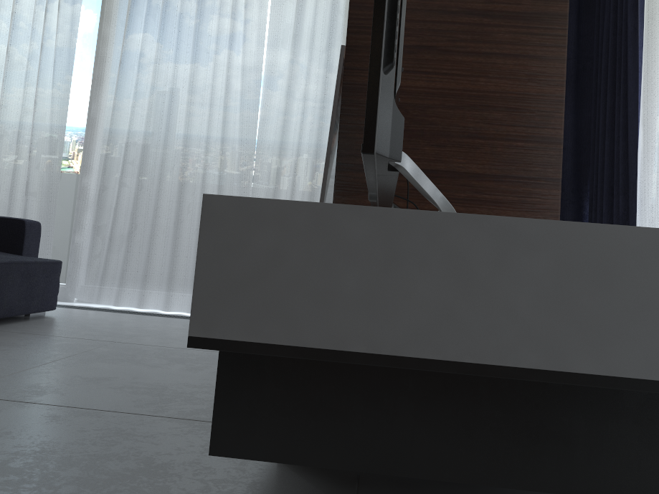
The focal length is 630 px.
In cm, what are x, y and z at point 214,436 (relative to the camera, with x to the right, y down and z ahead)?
(-18, 29, 101)

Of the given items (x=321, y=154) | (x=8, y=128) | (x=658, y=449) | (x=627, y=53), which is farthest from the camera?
(x=8, y=128)

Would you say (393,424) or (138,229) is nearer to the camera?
(393,424)

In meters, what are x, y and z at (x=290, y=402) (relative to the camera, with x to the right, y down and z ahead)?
(-0.06, 0.24, 1.00)

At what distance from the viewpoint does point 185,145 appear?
3991 millimetres

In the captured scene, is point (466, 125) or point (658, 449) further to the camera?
point (466, 125)

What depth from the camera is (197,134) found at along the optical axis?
13.3ft

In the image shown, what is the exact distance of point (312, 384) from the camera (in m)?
1.00

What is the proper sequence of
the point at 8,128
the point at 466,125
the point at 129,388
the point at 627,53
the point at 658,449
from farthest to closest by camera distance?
1. the point at 8,128
2. the point at 627,53
3. the point at 466,125
4. the point at 129,388
5. the point at 658,449

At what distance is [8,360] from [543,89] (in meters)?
2.07

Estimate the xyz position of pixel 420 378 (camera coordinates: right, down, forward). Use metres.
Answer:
(0.14, 0.20, 0.99)

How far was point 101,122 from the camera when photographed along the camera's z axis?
4.10 m

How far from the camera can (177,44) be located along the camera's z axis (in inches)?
159

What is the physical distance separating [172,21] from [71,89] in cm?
86

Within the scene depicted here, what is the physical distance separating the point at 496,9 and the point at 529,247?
1.69 metres

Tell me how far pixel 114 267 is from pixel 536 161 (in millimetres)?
2846

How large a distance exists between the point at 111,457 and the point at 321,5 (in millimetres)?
3368

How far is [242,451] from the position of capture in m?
1.01

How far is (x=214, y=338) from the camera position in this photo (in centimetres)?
84

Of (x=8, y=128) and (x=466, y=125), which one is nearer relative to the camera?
(x=466, y=125)

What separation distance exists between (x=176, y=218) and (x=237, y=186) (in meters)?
0.43

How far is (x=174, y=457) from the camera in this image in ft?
4.43

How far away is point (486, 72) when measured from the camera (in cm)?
222
